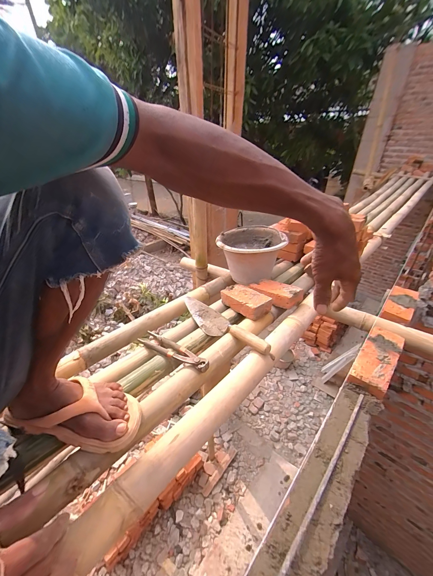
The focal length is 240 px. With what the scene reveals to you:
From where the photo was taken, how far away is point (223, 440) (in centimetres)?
223.4

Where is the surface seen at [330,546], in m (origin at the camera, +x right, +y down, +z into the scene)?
(0.173, 0.393, 0.360)

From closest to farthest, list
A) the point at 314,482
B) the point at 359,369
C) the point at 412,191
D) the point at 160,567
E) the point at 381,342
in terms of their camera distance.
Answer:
the point at 314,482 → the point at 359,369 → the point at 381,342 → the point at 160,567 → the point at 412,191

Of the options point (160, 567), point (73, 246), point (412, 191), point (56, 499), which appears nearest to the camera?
point (73, 246)

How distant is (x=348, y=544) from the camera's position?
1.66 metres

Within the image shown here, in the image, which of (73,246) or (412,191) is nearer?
(73,246)

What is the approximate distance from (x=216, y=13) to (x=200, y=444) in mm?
2001

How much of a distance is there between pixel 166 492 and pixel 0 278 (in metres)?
2.06

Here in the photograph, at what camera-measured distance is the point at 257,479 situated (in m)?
2.00

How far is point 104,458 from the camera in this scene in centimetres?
41.0

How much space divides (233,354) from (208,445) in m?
2.00

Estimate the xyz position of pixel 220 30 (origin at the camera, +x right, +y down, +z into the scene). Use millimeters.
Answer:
(24, -1450, 1336)

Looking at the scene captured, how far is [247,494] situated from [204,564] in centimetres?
49.8

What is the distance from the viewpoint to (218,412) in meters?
0.47

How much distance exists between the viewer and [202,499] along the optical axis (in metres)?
1.88

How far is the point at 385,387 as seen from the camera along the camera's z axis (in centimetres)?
55.1

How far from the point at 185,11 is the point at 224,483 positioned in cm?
295.1

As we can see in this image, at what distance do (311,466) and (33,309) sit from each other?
0.54 metres

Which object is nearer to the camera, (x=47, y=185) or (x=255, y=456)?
(x=47, y=185)

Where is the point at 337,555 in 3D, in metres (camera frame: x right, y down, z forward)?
(0.806, 1.783, 1.584)

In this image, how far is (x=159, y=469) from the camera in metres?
0.38

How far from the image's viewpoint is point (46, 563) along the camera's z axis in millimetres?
251

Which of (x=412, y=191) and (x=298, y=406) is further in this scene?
(x=298, y=406)
